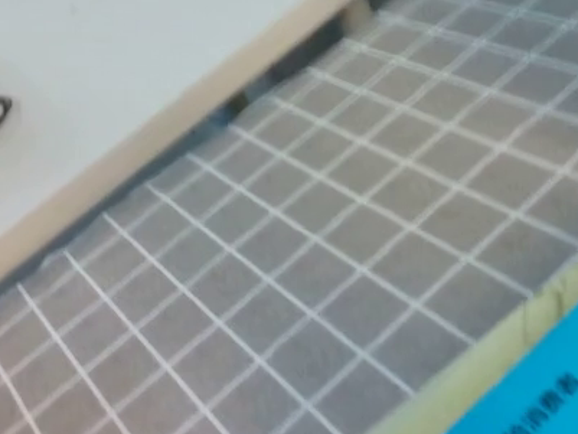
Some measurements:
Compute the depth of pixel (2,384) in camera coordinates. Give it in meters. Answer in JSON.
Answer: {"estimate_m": 0.562}
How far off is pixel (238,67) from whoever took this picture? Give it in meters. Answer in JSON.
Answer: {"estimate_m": 0.757}
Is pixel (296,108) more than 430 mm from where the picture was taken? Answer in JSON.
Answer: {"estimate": true}
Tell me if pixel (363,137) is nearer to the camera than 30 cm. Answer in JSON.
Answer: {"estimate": false}
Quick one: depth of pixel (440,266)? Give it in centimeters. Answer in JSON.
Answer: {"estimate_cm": 46.8}
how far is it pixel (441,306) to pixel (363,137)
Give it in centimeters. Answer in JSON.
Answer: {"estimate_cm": 16.4}
